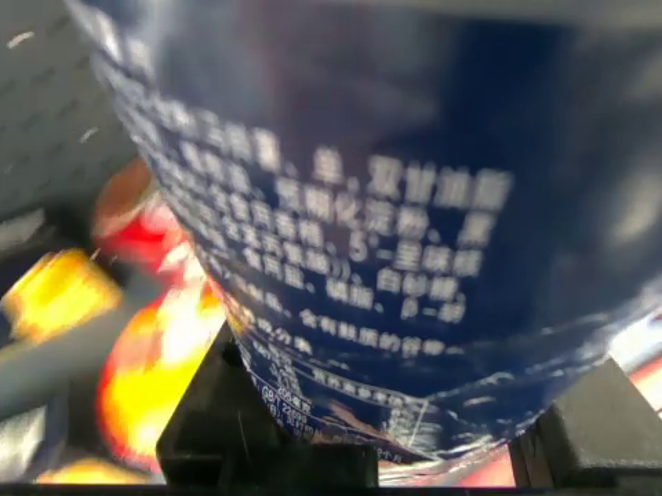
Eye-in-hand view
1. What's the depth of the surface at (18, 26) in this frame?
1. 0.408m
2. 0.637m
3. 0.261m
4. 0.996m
3
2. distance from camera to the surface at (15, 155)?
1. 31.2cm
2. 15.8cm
1
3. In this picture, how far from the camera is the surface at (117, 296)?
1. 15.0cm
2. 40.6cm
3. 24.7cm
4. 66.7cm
2
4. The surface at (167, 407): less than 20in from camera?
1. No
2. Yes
2
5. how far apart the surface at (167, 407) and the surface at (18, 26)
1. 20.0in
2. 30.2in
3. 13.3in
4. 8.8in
4
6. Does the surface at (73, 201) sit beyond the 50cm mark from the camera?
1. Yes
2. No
2
